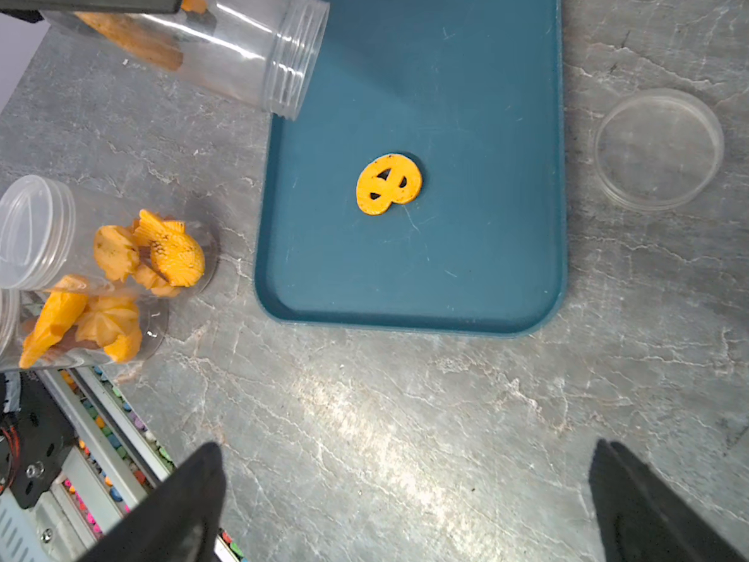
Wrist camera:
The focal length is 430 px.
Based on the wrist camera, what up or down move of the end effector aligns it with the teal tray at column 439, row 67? up: 2 inches
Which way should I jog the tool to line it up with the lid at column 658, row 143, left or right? right
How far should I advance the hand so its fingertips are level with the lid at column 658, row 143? around 7 inches
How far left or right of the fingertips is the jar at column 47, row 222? left: 8 inches
